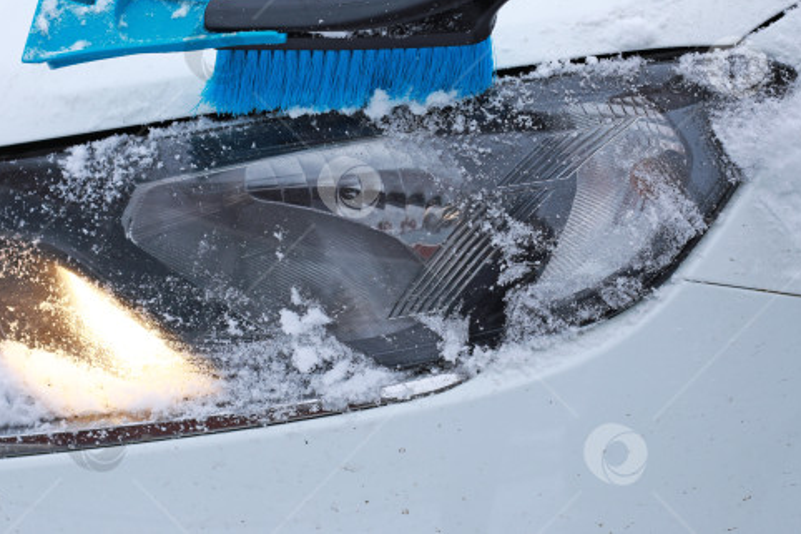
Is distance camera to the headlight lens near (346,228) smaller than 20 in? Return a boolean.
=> False
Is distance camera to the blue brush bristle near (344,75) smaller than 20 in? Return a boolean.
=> False
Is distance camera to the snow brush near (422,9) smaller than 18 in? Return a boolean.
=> False
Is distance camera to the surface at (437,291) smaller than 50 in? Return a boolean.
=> True
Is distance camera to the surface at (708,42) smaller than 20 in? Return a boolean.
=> False
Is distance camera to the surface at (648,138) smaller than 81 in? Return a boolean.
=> True
